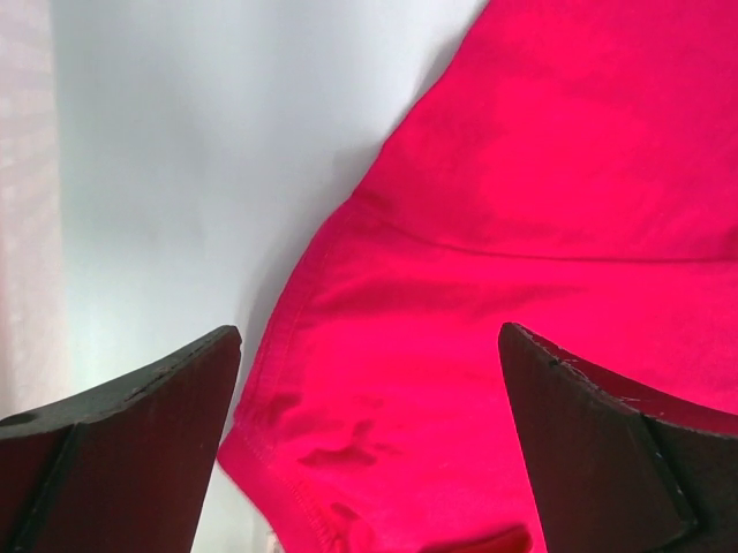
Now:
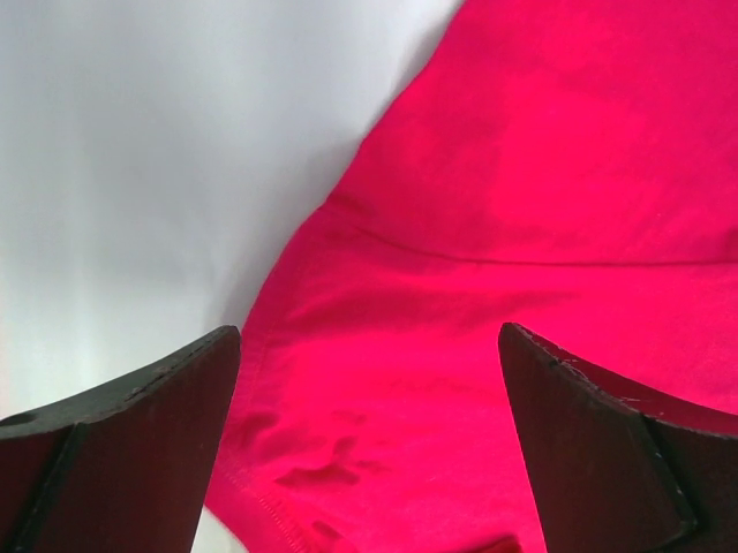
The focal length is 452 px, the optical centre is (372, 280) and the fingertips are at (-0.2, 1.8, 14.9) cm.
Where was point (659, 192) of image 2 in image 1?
[660, 193]
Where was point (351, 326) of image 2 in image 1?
[371, 312]
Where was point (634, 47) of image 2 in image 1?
[637, 58]
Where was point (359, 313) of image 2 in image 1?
[380, 301]
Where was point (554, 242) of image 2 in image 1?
[561, 238]
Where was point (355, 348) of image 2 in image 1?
[375, 334]
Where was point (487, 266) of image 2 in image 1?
[498, 259]
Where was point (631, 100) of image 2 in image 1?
[633, 107]
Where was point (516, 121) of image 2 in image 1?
[524, 125]
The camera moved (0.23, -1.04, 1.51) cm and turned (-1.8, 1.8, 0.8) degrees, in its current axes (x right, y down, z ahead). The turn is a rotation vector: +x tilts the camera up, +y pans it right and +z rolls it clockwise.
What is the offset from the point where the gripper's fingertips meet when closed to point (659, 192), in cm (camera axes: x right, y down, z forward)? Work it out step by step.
In image 1: (660, 193)
Lens distortion: small, but there's too little parallax to triangulate reliably
Depth by eye ≈ 18.6 cm
Right of the camera = (x - centre x) · depth / focal length = (659 - 372) · 18.6 / 452 = 11.8 cm
Down from the camera = (y - centre y) · depth / focal length = (192 - 280) · 18.6 / 452 = -3.6 cm
From the fingertips = (right, down, depth) - fingertips = (11.8, -3.6, 18.6) - (-0.2, 1.8, 14.9) = (12.0, -5.4, 3.7) cm
Between the fingers? no
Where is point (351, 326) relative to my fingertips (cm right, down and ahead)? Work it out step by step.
In image 1: (371, 312)
Lens distortion: small
Corrected for the turn = (371, 312) rotated by (1.8, -1.8, -0.8) degrees = (357, 298)
Disparity in y = 298 - 326 = -28 px
Pixels from centre = 298 - 280 = 18 px
Depth = (focal length · move down - pixels from centre · move ahead) / disparity = (452 · (-1.04) - 18 · 1.51) / (-28) = (-470.08 - 27.18) / (-28) = -497.26 / (-28) = 17.8 cm
Right of the camera = (x - centre x) · depth / focal length = (351 - 372) · 17.8 / 452 = -0.8 cm
Down from the camera = (y - centre y) · depth / focal length = (326 - 280) · 17.8 / 452 = 1.8 cm
From the fingertips = (right, down, depth) - fingertips = (-0.8, 1.8, 17.8) - (-0.2, 1.8, 14.9) = (-0.6, 0.0, 2.9) cm
Between the fingers? no
